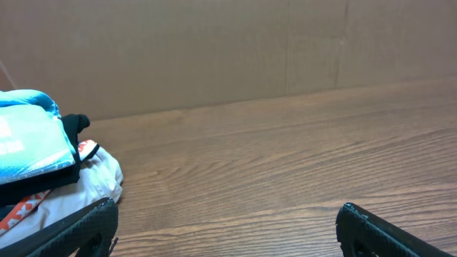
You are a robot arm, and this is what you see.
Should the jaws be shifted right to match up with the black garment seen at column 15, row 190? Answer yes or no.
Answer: no
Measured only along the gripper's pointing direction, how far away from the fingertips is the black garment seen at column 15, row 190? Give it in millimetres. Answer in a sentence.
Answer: The forward distance from the fingertips along the tool axis to the black garment seen at column 15, row 190 is 110 millimetres.
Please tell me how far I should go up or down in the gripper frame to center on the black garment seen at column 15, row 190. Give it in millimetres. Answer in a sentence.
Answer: The up/down move of the end effector in its own frame that lines it up with the black garment seen at column 15, row 190 is 86 millimetres down.
